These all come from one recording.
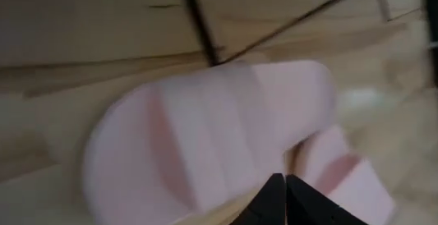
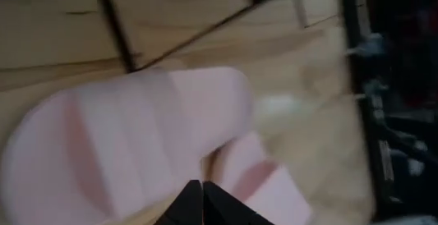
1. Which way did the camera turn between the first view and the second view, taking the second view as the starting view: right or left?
left
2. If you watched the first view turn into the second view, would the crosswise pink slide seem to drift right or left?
left
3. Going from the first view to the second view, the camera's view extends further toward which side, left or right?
right
